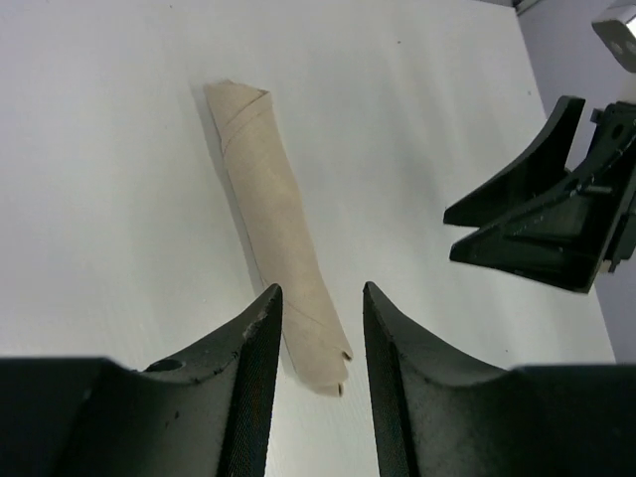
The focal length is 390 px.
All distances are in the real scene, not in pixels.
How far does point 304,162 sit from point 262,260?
107mm

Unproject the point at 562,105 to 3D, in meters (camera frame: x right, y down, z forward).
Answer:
(0.165, -0.093, 0.266)

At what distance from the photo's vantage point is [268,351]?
0.108 meters

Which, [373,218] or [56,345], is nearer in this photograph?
[56,345]

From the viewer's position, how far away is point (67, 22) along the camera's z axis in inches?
10.88

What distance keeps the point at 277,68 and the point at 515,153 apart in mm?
366

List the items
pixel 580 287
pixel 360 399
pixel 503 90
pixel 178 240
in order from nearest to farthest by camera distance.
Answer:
1. pixel 580 287
2. pixel 178 240
3. pixel 360 399
4. pixel 503 90

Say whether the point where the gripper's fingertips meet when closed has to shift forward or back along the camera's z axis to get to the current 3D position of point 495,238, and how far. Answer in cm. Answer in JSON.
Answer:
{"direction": "forward", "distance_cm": 9.0}

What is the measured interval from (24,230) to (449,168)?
1.370 feet

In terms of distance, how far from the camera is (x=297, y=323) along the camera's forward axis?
0.309 m

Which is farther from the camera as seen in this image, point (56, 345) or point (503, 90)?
point (503, 90)

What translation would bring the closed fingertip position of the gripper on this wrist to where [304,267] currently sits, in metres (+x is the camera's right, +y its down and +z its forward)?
(-0.013, 0.003, 0.160)

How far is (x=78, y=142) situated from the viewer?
0.883ft

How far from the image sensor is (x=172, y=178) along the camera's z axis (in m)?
0.300

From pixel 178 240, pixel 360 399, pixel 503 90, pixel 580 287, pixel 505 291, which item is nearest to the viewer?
pixel 580 287

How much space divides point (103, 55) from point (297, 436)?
0.334m

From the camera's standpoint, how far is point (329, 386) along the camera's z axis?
314mm

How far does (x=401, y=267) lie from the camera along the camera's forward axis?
408mm

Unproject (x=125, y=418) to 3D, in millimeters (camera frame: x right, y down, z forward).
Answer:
(-20, 18, 39)

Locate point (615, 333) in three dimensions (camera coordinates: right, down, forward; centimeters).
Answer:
(48.9, 15.6, 64.5)

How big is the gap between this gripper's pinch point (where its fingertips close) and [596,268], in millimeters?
177

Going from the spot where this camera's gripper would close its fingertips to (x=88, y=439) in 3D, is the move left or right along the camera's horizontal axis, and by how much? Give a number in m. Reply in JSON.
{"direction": "left", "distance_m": 0.019}

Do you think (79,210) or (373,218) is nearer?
(79,210)

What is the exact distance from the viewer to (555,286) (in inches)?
9.48

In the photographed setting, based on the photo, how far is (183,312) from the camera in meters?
0.289

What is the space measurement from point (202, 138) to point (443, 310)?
30.4 cm

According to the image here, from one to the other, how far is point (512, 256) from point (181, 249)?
23.2 cm
